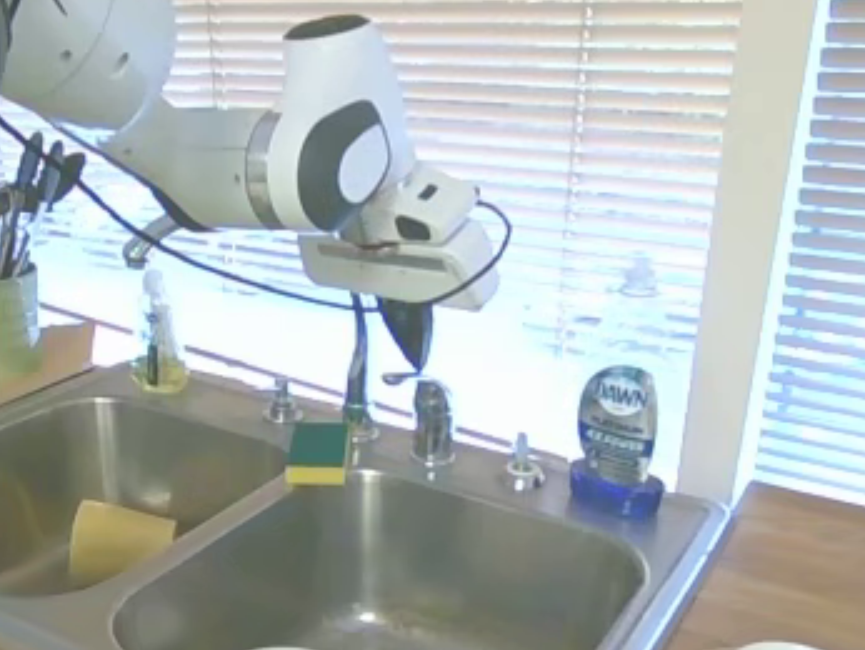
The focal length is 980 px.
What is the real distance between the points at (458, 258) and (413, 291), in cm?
7.8
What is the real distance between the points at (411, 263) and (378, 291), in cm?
5.7
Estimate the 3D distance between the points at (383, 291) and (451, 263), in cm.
10.1
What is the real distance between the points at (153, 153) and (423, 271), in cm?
25.7
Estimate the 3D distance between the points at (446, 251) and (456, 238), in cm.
1.5
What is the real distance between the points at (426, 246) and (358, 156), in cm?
12.1
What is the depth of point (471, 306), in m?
0.845
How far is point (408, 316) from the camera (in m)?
0.918
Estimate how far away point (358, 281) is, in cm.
91.5
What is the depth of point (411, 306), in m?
0.906
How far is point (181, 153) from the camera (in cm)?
74.9
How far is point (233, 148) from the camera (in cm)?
73.1
